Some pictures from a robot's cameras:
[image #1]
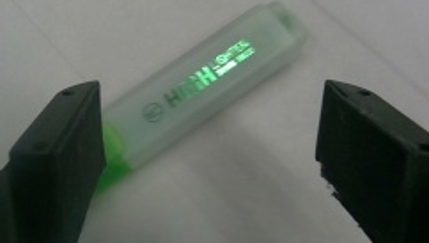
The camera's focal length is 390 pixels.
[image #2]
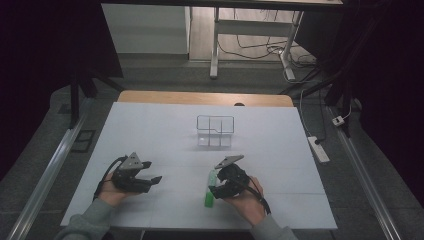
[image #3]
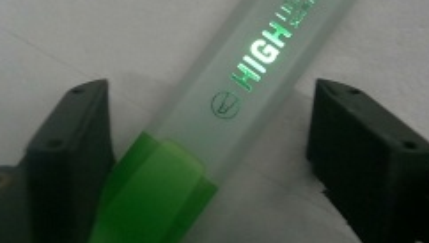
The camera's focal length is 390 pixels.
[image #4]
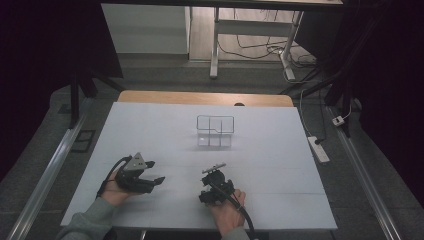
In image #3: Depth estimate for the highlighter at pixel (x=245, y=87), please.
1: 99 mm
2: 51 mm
1

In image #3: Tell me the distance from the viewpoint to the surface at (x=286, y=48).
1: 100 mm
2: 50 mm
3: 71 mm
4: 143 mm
1

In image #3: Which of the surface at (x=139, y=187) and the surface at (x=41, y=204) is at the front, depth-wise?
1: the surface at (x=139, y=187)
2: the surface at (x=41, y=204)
2

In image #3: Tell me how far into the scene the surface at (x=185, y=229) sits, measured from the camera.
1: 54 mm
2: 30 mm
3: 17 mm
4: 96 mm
4

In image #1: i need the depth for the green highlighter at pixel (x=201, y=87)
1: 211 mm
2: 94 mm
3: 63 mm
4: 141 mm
4

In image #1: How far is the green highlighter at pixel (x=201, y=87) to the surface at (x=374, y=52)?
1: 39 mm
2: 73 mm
2

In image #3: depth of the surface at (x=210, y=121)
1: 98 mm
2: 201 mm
1

